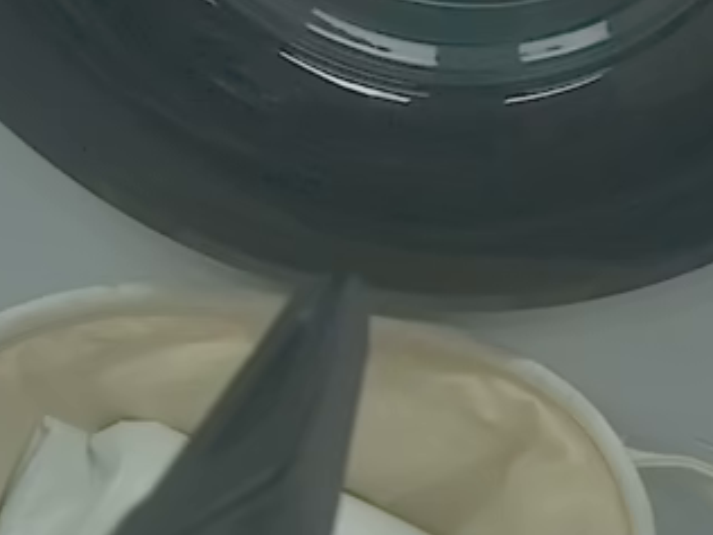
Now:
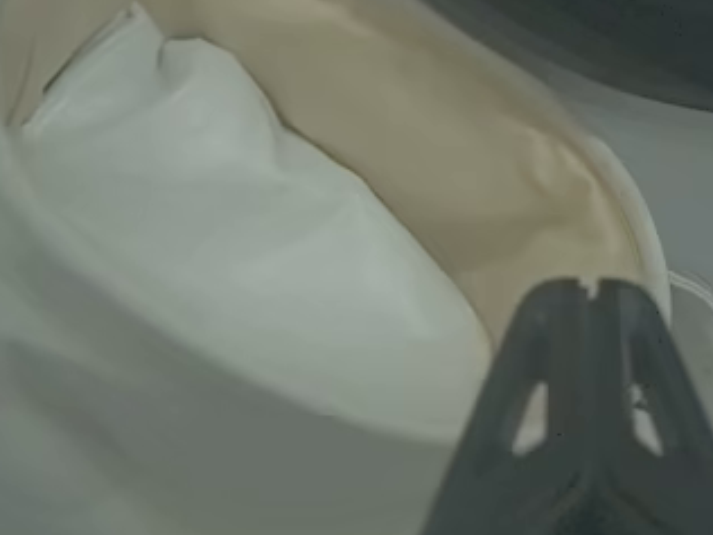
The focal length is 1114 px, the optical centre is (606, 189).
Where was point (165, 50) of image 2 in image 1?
[93, 445]
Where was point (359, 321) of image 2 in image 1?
out of view
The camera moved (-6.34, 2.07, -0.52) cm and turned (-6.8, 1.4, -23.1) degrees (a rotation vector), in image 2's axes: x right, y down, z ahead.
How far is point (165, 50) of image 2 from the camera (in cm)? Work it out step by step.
In image 1: (93, 445)
Lens distortion: small
Corrected for the turn = (93, 445) rotated by (6.8, -1.4, 23.1) degrees = (31, 89)
Shift in x = 31 - 165 = -134 px
Pixels from centre = 31 - 606 = -575 px
Depth = (focal length · move right - pixels from centre · move ahead) / shift = (1114 · (-6.34) - (-575) · (-0.52)) / (-134) = (-7062.76 - 299) / (-134) = -7361.76 / (-134) = 54.9 cm
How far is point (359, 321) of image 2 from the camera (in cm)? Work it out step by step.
In image 1: out of view, so can't triangulate
Depth by eye ≈ 55.9 cm
